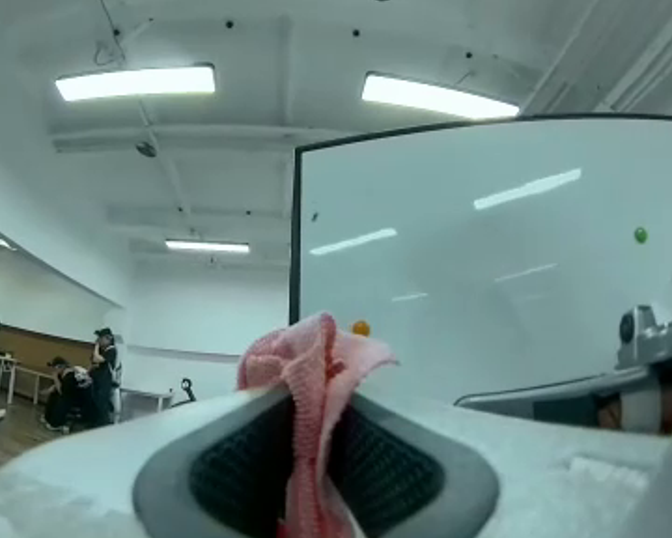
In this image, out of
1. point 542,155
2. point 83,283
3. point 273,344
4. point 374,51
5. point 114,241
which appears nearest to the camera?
point 273,344

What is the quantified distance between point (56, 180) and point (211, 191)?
79.62 inches

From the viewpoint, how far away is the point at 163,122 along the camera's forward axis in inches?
95.23

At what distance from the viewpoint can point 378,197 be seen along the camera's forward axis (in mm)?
571

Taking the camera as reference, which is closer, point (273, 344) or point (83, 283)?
point (273, 344)

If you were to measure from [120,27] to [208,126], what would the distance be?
1231 millimetres

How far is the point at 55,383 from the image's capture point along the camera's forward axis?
8.781 ft

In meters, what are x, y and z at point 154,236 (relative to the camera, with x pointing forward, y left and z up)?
(3.918, 2.894, 0.488)

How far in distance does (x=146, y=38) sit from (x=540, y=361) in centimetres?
306.6

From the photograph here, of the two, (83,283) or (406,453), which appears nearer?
(406,453)

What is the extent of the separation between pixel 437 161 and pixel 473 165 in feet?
0.244

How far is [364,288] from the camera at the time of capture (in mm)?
511

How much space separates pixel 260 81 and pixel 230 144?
29.71 inches

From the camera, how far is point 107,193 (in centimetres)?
313.3

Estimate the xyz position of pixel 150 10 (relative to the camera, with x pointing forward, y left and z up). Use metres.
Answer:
(1.402, 1.409, 2.044)

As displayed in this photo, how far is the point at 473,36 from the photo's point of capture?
1.888 m

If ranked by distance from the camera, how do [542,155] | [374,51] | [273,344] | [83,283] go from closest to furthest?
[273,344], [542,155], [374,51], [83,283]

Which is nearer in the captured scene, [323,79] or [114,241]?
[323,79]

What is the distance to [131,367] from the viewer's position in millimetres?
3847

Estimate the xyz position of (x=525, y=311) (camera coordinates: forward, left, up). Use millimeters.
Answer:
(446, -321, -74)

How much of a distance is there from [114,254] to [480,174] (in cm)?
499.8

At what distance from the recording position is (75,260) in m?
2.895

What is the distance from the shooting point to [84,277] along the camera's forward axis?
310.1cm
